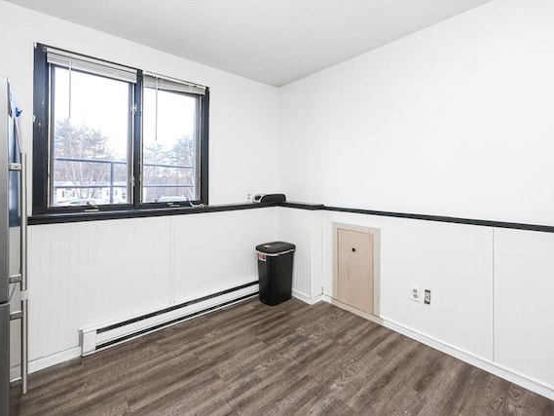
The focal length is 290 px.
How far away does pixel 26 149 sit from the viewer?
7.54 feet

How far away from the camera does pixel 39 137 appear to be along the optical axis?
2.34 m

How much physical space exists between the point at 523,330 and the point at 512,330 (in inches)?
2.5

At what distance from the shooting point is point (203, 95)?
10.7 ft

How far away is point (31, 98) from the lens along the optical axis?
2295mm

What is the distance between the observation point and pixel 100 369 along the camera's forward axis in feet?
7.18

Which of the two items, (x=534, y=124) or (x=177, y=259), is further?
(x=177, y=259)

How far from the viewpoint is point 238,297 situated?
331cm

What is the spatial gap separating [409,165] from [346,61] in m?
1.34

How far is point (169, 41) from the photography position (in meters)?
2.73

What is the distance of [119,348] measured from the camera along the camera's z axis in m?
2.48

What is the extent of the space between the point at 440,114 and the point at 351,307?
6.54 feet

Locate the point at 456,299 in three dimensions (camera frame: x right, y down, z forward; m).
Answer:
(1.41, 0.72, 2.24)

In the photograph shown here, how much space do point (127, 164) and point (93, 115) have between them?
0.47 m

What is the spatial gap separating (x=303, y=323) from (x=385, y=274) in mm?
909

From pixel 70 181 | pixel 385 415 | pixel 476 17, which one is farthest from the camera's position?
pixel 70 181

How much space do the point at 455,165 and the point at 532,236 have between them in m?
0.71

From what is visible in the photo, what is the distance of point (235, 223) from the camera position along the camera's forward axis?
3.34 metres

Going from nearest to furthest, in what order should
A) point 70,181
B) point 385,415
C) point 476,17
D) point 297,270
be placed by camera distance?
point 385,415 < point 476,17 < point 70,181 < point 297,270

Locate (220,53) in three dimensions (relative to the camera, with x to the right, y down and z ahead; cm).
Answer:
(-55, -153, 294)

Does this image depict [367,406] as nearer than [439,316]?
Yes

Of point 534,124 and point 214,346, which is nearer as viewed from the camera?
point 534,124

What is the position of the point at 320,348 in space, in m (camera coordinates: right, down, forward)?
(0.36, 1.15, 2.39)
